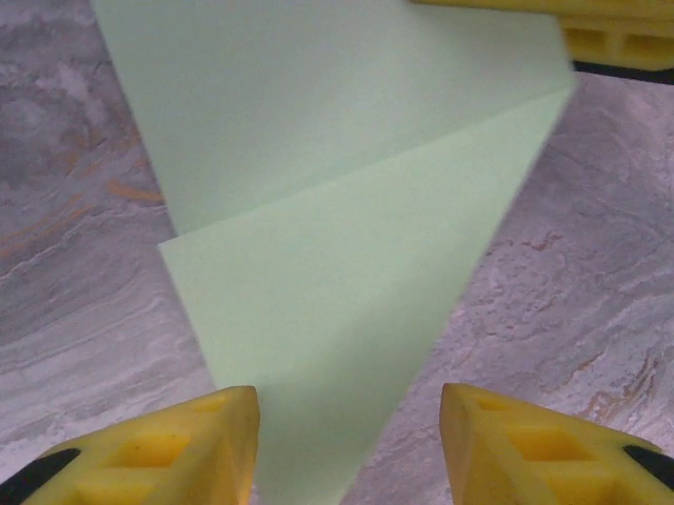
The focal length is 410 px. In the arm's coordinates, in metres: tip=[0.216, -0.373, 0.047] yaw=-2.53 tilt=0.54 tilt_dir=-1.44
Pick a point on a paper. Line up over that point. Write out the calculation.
Paper: at (342, 147)
Spot straight below the gripper: (336, 393)
Offset right in the image: about 0.001 m
Offset up in the image: about 0.060 m
Image right, in the arm's axes = (cos(yaw), sin(yaw)) = (cos(-2.53), sin(-2.53)) = (-0.819, -0.574)
Image up, in the arm's axes = (-sin(yaw), cos(yaw)) = (0.574, -0.819)
Move = offset right * image right + offset up * image up = 0.001 * (-0.819, -0.574) + 0.060 * (0.574, -0.819) = (0.034, -0.050) m
New position = tip + move = (0.216, -0.373) + (0.034, -0.050) = (0.250, -0.423) m
Length of the move = sqrt(0.034^2 + (-0.050)^2) = 0.060 m
Lined up before moving (within 0.02 m)? 0.060 >= 0.02, so no
